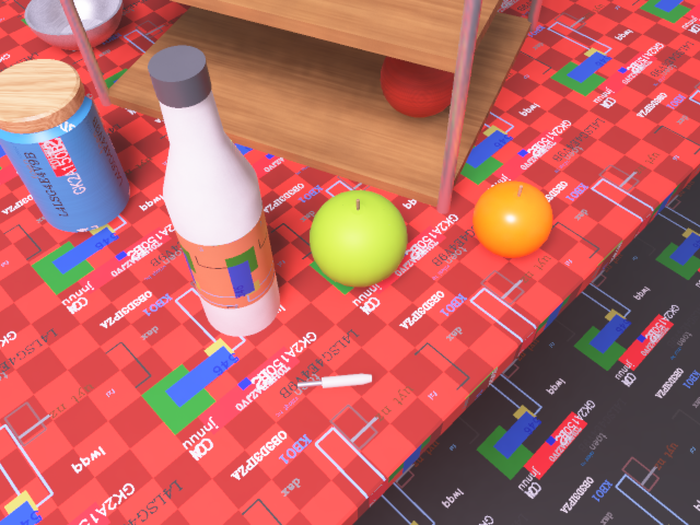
Which is the more distant of the bowl at column 57, row 21 and the bottle at column 213, row 199? Answer: The bowl
Tell me how far into the scene the plug at column 338, row 381 sits, measured from the camera. I need it in inches. Answer: Around 18.9 inches
Could you check which is nearer to the camera, the jar at column 57, row 143 or the point at column 489, row 448? Answer: The jar at column 57, row 143
hey which is further back, the point at column 368, row 216 or the point at column 184, row 125 Answer: The point at column 368, row 216
